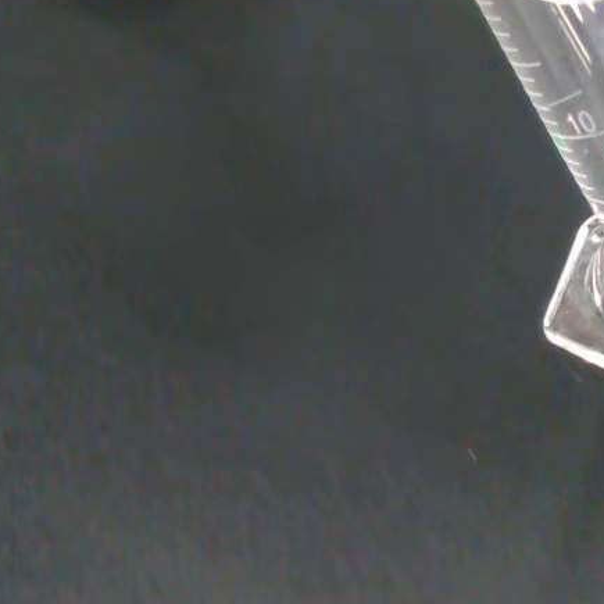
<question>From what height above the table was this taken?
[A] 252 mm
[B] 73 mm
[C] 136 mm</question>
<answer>A</answer>
